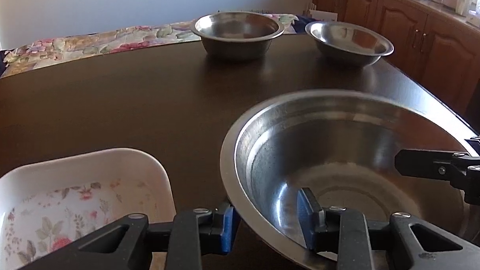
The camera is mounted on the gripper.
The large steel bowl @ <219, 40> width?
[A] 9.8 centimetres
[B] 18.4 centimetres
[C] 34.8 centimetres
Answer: A
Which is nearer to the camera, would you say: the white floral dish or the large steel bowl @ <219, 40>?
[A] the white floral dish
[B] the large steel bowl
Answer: A
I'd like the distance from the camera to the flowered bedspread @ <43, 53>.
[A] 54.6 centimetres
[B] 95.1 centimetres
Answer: B
